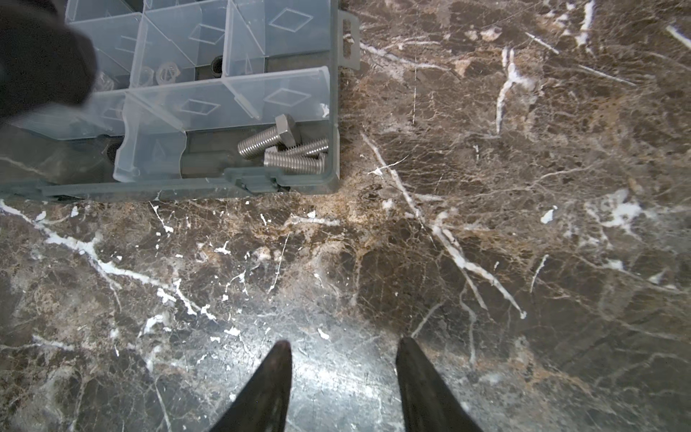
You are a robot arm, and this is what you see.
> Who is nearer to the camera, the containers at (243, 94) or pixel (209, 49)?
the containers at (243, 94)
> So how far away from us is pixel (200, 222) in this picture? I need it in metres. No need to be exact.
0.21 m
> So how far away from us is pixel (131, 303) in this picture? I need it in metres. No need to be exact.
0.21 m
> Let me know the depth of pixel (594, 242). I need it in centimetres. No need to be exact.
17 cm
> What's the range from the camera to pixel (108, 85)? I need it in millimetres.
224 mm
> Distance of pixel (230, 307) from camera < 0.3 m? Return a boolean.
true
